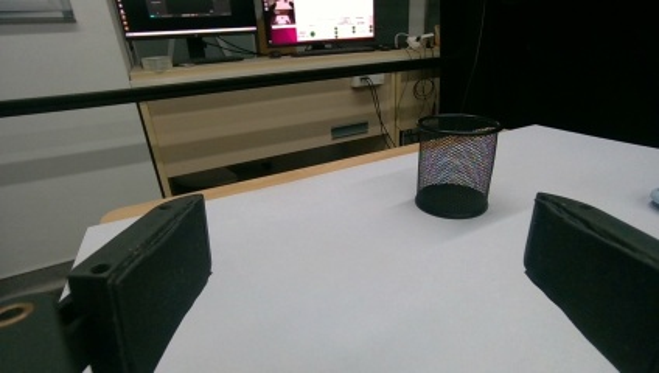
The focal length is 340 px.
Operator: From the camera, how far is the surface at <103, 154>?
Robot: Around 49.0 inches
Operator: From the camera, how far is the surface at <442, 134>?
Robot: Around 13.3 inches
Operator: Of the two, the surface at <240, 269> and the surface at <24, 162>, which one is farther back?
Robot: The surface at <24, 162>
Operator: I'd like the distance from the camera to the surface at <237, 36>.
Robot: Around 71.6 inches
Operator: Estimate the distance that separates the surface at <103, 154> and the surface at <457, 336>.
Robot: Around 54.9 inches
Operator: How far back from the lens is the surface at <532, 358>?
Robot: Around 8.2 inches
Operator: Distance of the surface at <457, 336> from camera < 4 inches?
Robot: Nope
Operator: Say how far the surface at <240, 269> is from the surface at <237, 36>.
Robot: Around 71.0 inches
